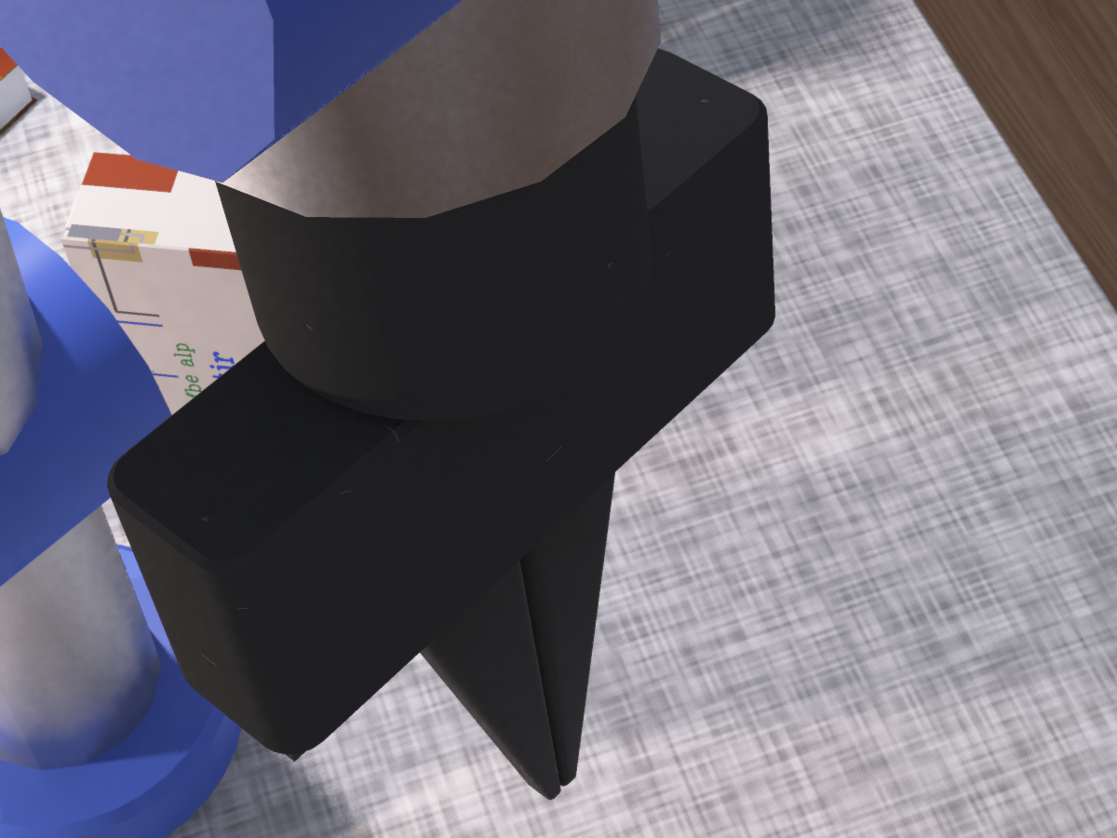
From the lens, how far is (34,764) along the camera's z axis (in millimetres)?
828

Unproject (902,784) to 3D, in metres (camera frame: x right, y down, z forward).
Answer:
(0.132, 0.140, 0.849)

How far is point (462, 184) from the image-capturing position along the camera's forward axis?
309 mm

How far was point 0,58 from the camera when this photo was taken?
1.064m

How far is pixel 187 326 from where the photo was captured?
2.766 feet

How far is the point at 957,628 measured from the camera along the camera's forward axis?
88.8 cm

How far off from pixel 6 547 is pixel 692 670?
0.985 feet

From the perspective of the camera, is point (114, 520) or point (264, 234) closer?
point (264, 234)

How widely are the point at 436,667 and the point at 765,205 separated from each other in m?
0.110

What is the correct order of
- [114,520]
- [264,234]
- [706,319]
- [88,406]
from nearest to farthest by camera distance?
[264,234], [706,319], [88,406], [114,520]

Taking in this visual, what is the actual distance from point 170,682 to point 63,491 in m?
0.168

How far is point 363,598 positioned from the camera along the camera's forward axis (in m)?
0.369

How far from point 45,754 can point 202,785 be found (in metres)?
0.061

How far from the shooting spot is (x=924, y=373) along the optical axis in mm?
963

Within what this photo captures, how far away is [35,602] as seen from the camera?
2.450 feet

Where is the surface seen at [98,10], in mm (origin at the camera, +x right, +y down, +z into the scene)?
(-57, -50, 273)

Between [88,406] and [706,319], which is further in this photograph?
[88,406]

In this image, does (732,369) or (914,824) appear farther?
(732,369)

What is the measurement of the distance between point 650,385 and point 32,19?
152 millimetres

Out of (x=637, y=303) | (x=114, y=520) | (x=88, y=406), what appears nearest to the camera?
(x=637, y=303)

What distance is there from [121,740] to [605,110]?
1.875 ft

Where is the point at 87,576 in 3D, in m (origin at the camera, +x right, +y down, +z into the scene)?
(-0.162, 0.054, 0.762)

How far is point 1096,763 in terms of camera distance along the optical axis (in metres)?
0.850
